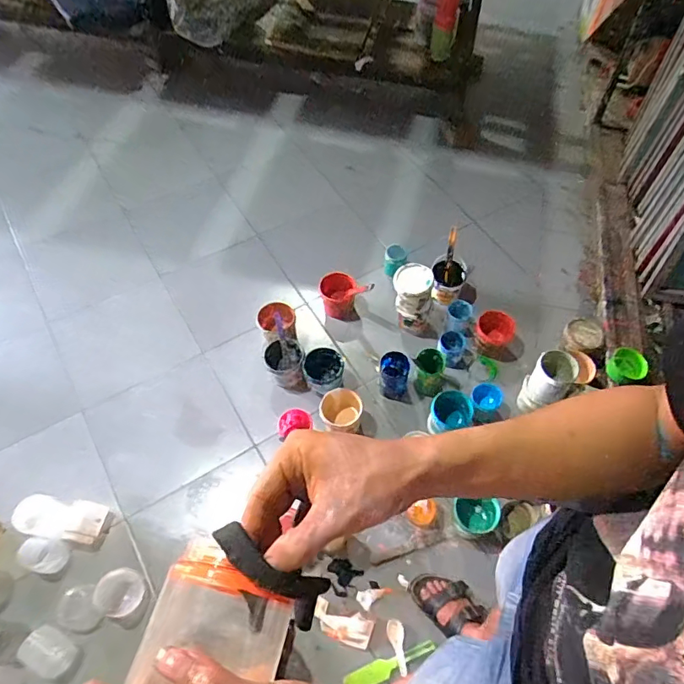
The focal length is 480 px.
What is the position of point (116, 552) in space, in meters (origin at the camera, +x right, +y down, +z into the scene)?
(-0.609, 0.586, 1.385)

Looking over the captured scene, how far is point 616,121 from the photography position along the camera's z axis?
62.25 inches

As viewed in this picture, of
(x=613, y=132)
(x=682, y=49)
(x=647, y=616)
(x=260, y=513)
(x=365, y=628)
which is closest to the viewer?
(x=647, y=616)

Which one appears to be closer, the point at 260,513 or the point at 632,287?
the point at 260,513

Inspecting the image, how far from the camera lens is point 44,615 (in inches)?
49.73

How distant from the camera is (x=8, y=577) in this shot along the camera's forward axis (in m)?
1.269

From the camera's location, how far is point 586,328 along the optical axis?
1516mm

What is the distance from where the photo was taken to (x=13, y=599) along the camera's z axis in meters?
1.255

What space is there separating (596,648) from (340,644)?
45.02 inches

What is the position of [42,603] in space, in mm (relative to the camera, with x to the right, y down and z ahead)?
(-740, 660, 1275)

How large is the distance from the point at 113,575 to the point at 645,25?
7.599ft

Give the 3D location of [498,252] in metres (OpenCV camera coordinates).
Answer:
(0.594, -0.332, 1.757)

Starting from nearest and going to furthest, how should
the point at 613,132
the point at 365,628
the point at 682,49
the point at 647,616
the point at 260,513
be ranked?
1. the point at 647,616
2. the point at 260,513
3. the point at 365,628
4. the point at 682,49
5. the point at 613,132

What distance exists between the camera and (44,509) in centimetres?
135.3

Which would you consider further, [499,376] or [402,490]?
[499,376]

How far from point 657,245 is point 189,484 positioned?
1.736 meters

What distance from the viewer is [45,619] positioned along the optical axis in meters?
1.256

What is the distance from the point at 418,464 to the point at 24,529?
4.516 feet

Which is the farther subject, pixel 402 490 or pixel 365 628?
pixel 365 628

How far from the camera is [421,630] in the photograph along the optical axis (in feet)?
3.998

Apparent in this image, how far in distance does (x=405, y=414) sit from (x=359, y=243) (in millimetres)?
666

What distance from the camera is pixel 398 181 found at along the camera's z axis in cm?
144.3

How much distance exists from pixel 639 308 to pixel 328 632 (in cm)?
141.1
